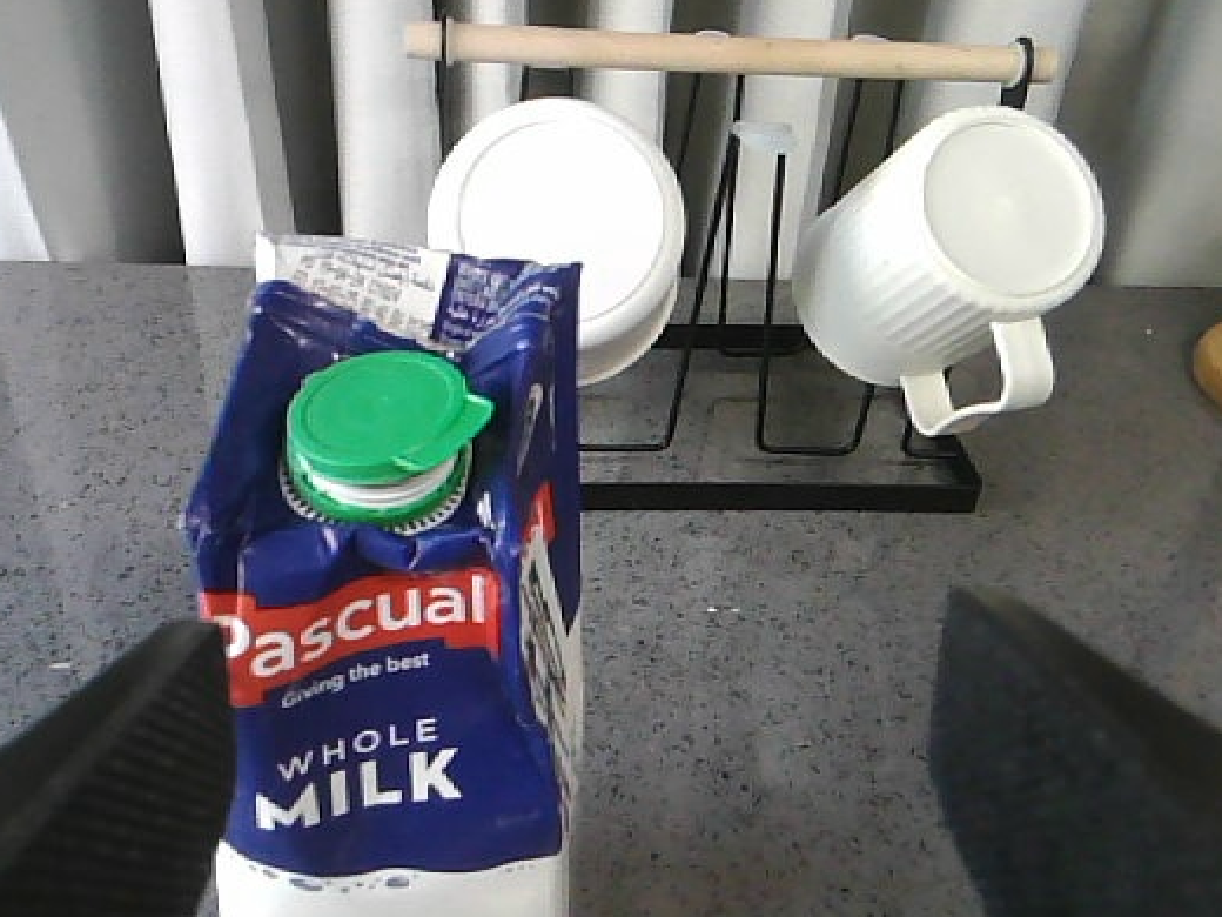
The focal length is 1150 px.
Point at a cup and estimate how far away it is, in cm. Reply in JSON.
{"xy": [945, 259], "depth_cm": 37.8}
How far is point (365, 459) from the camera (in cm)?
18.3
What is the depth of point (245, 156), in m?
0.574
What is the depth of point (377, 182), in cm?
58.7
